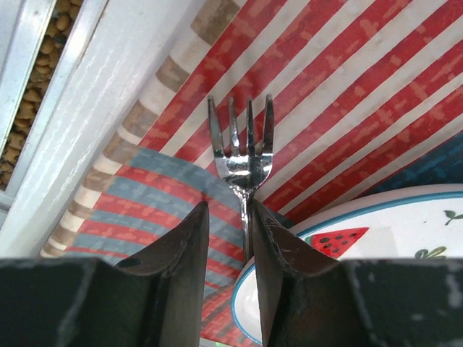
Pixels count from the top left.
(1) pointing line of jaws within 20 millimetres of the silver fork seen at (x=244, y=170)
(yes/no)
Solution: no
